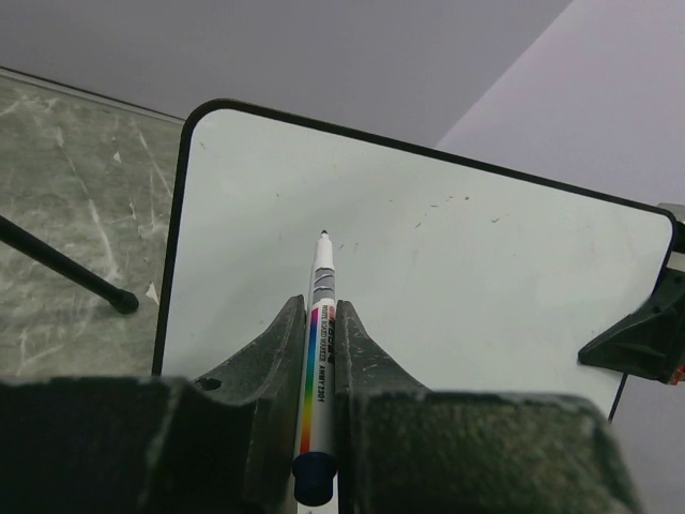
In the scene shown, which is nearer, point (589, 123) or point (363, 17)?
point (363, 17)

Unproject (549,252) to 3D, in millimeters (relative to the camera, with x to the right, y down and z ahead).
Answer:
(164, -6, 328)

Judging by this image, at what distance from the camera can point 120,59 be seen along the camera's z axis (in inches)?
21.50

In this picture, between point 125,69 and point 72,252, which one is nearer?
point 72,252

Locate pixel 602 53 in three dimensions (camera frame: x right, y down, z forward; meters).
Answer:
(0.449, -0.356, 0.713)

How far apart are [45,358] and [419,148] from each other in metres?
0.32

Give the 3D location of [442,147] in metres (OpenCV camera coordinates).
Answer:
(0.225, -0.250, 0.929)

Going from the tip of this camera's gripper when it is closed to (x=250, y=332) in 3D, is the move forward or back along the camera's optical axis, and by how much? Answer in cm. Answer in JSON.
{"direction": "forward", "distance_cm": 11.8}

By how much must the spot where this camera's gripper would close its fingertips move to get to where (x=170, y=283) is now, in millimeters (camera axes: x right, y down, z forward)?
(-93, -4, 94)

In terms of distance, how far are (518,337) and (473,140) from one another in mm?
634

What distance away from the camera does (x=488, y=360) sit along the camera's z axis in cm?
33.5

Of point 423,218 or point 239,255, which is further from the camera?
point 423,218

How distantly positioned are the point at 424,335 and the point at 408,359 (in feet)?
0.07

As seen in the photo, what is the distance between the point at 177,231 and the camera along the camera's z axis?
0.24 m

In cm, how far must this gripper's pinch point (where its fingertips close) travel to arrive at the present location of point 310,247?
12.0

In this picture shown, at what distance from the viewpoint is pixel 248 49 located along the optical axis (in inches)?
23.76

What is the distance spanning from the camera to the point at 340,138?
25.6cm

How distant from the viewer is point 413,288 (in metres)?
0.30

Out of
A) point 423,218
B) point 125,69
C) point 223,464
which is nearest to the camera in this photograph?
point 223,464

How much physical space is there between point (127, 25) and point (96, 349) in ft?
1.35

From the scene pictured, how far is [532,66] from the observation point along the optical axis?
2.604 ft

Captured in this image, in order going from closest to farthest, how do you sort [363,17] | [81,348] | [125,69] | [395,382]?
[395,382]
[81,348]
[125,69]
[363,17]

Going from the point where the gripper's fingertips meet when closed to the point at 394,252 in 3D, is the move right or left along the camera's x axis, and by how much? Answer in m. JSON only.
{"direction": "right", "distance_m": 0.042}

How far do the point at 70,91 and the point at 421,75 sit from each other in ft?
1.83

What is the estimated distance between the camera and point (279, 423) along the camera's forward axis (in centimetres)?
7.9

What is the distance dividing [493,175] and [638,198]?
1.746ft

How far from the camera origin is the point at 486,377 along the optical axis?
13.34 inches
